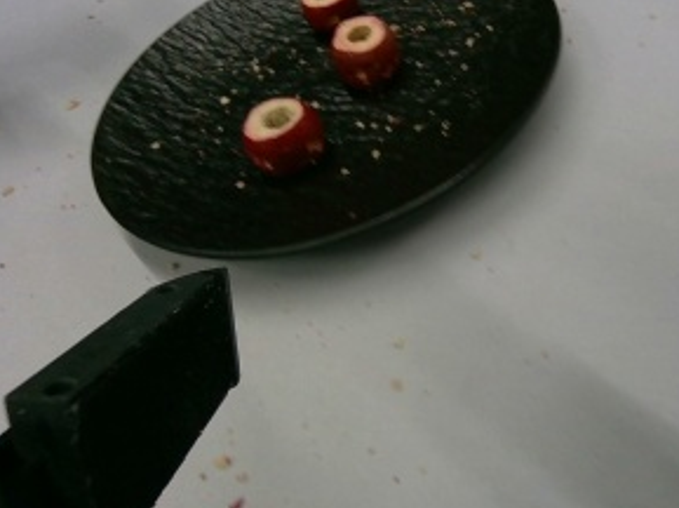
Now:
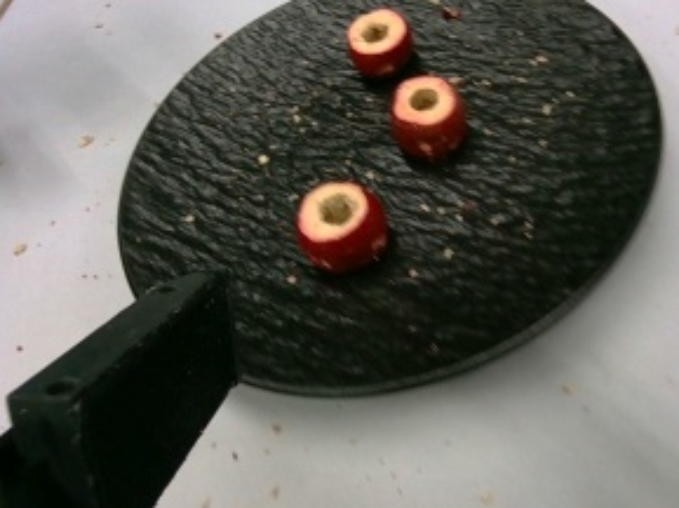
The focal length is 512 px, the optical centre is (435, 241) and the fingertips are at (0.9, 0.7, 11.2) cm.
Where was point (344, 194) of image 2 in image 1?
[284, 106]
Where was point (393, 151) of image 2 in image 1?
[337, 86]
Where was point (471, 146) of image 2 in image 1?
[404, 77]
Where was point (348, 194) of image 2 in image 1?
[288, 106]
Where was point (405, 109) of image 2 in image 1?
[342, 42]
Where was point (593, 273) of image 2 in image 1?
[492, 147]
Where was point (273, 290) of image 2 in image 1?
[223, 193]
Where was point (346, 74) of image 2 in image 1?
[302, 32]
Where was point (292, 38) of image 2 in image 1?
[256, 6]
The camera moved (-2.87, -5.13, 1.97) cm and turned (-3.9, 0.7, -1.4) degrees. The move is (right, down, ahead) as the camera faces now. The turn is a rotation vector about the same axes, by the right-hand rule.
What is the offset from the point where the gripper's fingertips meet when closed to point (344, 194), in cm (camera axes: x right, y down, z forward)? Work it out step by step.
In image 1: (284, 106)
Lens distortion: small
Corrected for the turn = (284, 106) rotated by (3.9, -0.7, 1.4) degrees = (278, 64)
Disparity in y = 64 - 194 = -130 px
Pixels from centre = 64 - 241 = -177 px
Depth = (focal length * move down - pixels from centre * move ahead) / disparity = (512 * (-5.13) - (-177) * 1.97) / (-130) = (-2626.56 - (-348.69)) / (-130) = -2277.87 / (-130) = 17.5 cm
Right of the camera = (x - centre x) * depth / focal length = (344 - 435) * 17.5 / 512 = -3.1 cm
Down from the camera = (y - centre y) * depth / focal length = (194 - 241) * 17.5 / 512 = -1.6 cm
From the fingertips = (right, down, depth) - fingertips = (-3.1, -1.6, 17.5) - (0.9, 0.7, 11.2) = (-4.0, -2.3, 6.3) cm
Between the fingers? no
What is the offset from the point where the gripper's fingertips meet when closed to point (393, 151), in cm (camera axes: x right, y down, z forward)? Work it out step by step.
In image 1: (337, 86)
Lens distortion: small
Corrected for the turn = (337, 86) rotated by (3.9, -0.7, 1.4) degrees = (332, 44)
Disparity in y = 44 - 151 = -107 px
Pixels from centre = 44 - 241 = -197 px
Depth = (focal length * move down - pixels from centre * move ahead) / disparity = (512 * (-5.13) - (-197) * 1.97) / (-107) = (-2626.56 - (-388.09)) / (-107) = -2238.47 / (-107) = 20.9 cm
Right of the camera = (x - centre x) * depth / focal length = (393 - 435) * 20.9 / 512 = -1.7 cm
Down from the camera = (y - centre y) * depth / focal length = (151 - 241) * 20.9 / 512 = -3.7 cm
From the fingertips = (right, down, depth) - fingertips = (-1.7, -3.7, 20.9) - (0.9, 0.7, 11.2) = (-2.6, -4.4, 9.7) cm
Between the fingers? no
